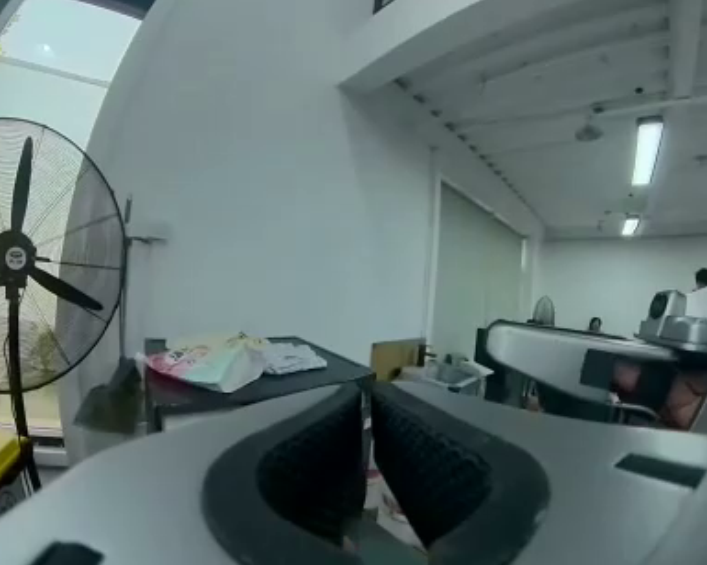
Which one's nearer, the surface at (425,182) or the surface at (370,177)?
=> the surface at (370,177)
Between the surface at (406,298) and the surface at (197,107), which is further from where the shot was taken?
=> the surface at (406,298)
Give me the range from the camera to the surface at (610,210).
=> 3.43 meters
